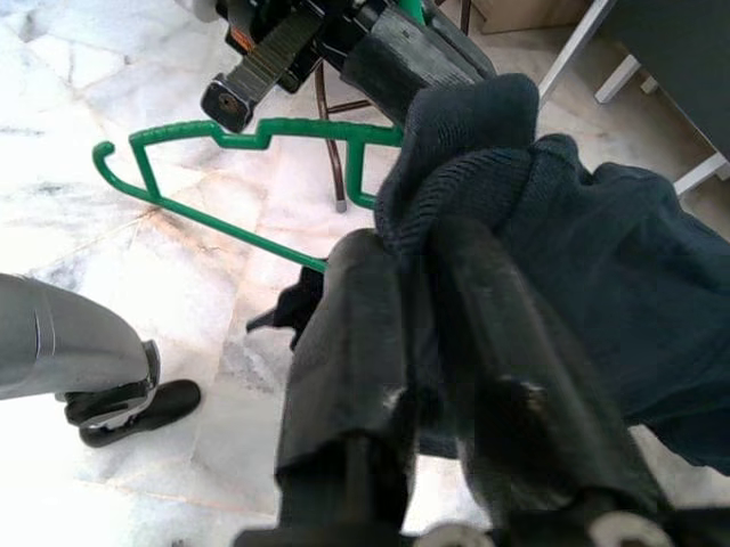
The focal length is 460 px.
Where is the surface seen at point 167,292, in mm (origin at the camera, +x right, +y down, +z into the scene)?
(-374, 45, 868)

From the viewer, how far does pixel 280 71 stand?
13.1 cm

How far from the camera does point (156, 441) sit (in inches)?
29.69

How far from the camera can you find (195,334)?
2.784 ft

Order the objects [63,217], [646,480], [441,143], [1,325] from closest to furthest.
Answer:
[646,480] < [441,143] < [1,325] < [63,217]

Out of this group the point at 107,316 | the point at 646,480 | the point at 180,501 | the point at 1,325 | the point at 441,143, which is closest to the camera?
the point at 646,480

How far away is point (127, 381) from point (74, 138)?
74.5cm

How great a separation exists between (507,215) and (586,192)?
23 mm

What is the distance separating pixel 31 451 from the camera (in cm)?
71.5

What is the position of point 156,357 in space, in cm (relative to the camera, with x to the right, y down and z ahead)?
(-23.2, 9.9, 51.2)

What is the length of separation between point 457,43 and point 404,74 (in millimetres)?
29

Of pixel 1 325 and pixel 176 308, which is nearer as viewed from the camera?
pixel 1 325

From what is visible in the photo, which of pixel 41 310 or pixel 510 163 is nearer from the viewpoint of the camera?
pixel 510 163

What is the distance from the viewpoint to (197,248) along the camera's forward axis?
0.915 m

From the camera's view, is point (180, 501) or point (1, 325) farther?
point (180, 501)

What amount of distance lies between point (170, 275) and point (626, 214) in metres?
0.882

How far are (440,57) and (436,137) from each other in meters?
0.036

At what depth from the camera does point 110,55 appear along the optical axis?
106.0cm

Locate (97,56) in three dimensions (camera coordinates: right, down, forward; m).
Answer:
(-0.613, -0.486, 1.052)

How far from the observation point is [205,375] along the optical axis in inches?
32.41

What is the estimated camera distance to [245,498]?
744 millimetres

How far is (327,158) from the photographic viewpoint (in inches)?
42.13

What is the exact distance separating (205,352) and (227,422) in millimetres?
133
